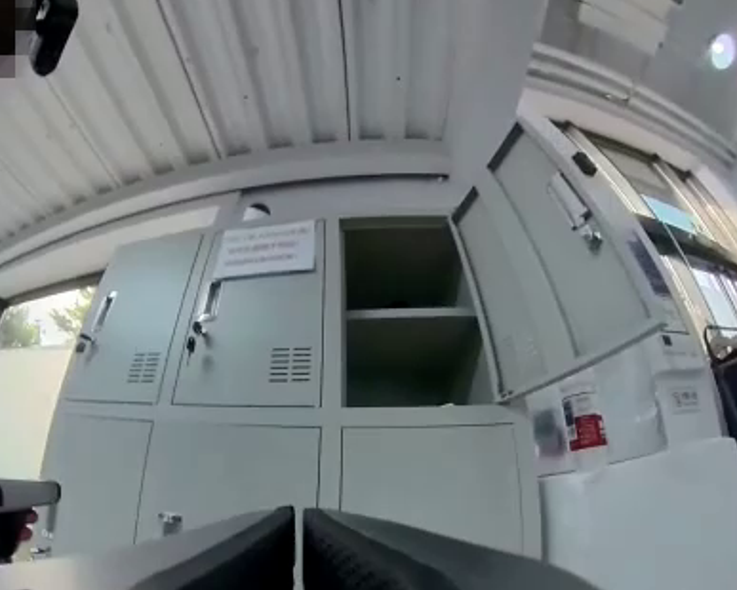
(1) What distance separates the spot at pixel 513,255 from the camera?
Solution: 48.3 cm
(2) I want to know how far the spot at pixel 37,394 is from the camera.
Solution: 103.3 cm
(3) Give me the depth of the spot at pixel 258,478.
Solution: 32.8 cm
(4) What's the range from the camera to the spot at pixel 223,450?
Solution: 34.7 cm
